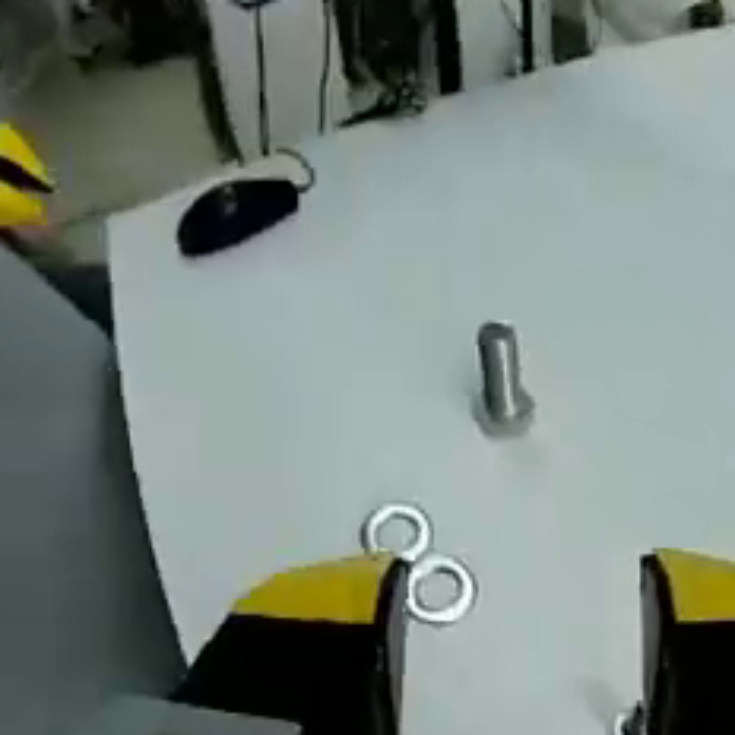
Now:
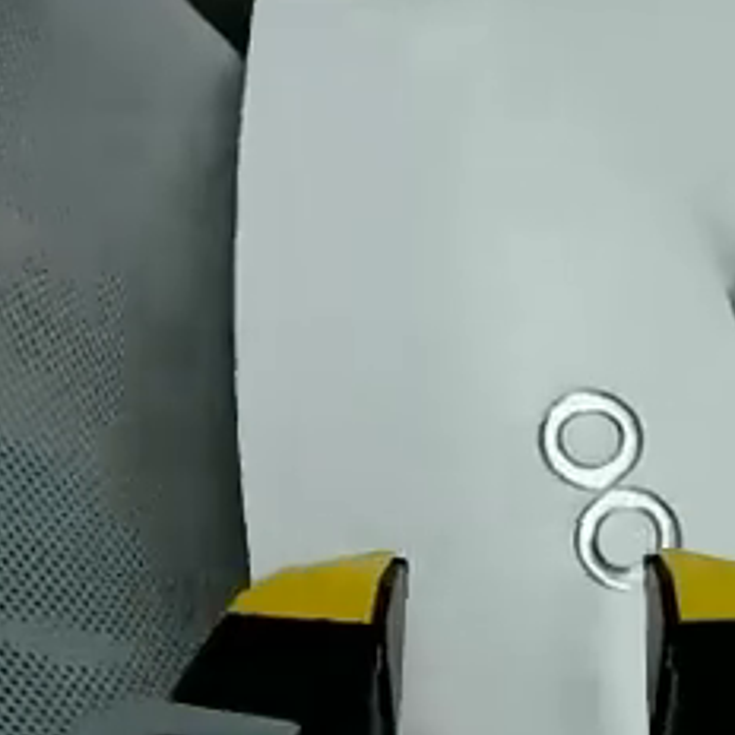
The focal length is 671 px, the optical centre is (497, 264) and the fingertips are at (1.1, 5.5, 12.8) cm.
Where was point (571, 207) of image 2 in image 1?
[358, 389]
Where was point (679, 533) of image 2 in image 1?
[475, 578]
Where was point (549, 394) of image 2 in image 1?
[364, 511]
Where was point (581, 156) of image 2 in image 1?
[360, 353]
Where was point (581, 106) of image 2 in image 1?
[357, 318]
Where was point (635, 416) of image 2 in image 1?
[425, 514]
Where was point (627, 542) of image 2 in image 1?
[441, 592]
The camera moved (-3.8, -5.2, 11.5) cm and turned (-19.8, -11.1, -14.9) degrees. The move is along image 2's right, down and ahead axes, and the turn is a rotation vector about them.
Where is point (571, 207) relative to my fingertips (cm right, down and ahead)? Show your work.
In image 1: (358, 389)
Lens distortion: too large to triangulate
Depth ≈ 29.0 cm
Right of the camera = (x - centre x) × depth / focal length = (571 - 497) × 29.0 / 671 = 3.2 cm
Down from the camera = (y - centre y) × depth / focal length = (207 - 264) × 29.0 / 671 = -2.5 cm
From the fingertips = (right, down, depth) - fingertips = (3.2, -2.5, 29.0) - (1.1, 5.5, 12.8) = (2.1, -8.0, 16.2) cm
Between the fingers? no
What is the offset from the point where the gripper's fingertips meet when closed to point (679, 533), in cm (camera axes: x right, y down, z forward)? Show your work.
In image 1: (475, 578)
Lens distortion: noticeable, but triangulation still works here
With the camera's turn undone = (475, 578) rotated by (19.8, 11.1, 14.9) degrees = (557, 330)
Shift in y = 330 - 533 = -203 px
Pixels from centre = 330 - 264 = 66 px
Depth = (focal length × move down - pixels from centre × move ahead) / shift = (671 × (-5.2) - 66 × 11.5) / (-203) = (-3489.2 - 759) / (-203) = -4248.2 / (-203) = 20.9 cm
Right of the camera ≈ 6.2 cm
Down from the camera ≈ 9.2 cm
From the fingertips = (right, down, depth) - fingertips = (6.2, 9.2, 20.9) - (1.1, 5.5, 12.8) = (5.1, 3.7, 8.1) cm
Between the fingers? no
